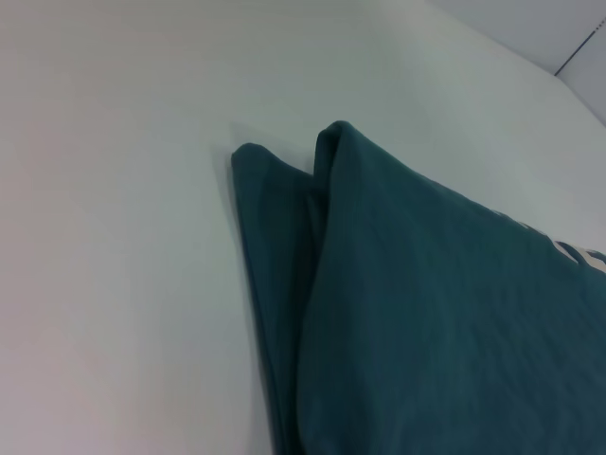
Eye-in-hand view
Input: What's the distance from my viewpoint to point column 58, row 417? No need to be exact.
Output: about 0.18 m
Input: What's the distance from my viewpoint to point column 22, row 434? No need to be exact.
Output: about 0.17 m
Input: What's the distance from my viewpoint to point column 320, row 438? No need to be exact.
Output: about 0.22 m
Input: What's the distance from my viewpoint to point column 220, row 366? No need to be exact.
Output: about 0.22 m
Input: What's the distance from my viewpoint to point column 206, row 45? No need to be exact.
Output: about 0.42 m
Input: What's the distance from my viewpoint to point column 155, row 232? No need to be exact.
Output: about 0.26 m
